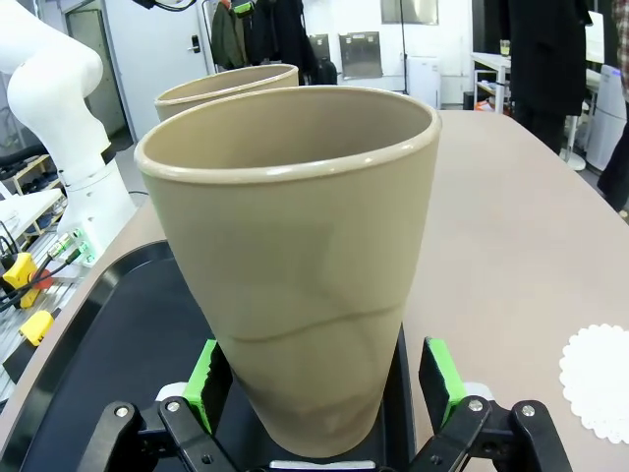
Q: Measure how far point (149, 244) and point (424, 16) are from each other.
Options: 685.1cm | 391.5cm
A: 391.5cm
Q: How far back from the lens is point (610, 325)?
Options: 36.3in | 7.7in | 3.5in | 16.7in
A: 7.7in
